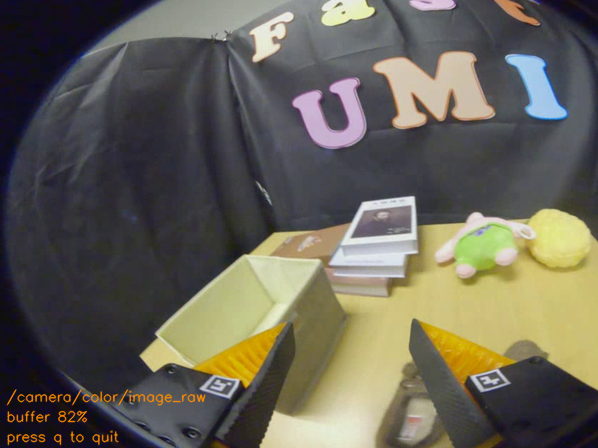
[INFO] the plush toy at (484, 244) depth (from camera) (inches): 13.9
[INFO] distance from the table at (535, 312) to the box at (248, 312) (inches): 23.0
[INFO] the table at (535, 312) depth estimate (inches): 8.9
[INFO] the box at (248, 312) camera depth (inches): 18.6
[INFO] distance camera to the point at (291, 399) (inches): 10.3
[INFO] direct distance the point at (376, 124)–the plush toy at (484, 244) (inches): 24.7
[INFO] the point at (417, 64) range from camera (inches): 21.4
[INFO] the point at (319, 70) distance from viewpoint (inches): 29.7
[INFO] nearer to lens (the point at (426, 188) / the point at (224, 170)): point at (426, 188)
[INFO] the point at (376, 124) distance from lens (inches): 29.9
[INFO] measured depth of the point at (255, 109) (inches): 39.5
